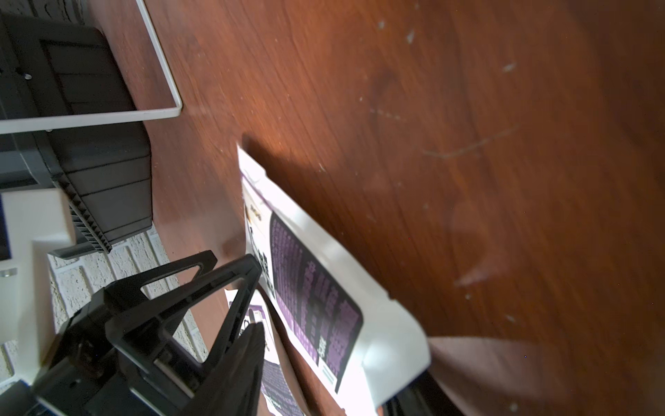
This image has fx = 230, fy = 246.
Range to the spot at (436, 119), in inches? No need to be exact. 2 inches
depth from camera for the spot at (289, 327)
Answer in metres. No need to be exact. 0.14 metres
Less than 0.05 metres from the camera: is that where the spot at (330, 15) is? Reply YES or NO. NO
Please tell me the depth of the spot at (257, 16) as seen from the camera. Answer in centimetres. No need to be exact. 9 centimetres
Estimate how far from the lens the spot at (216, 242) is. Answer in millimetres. 209 millimetres
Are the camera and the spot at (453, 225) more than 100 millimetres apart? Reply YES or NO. NO
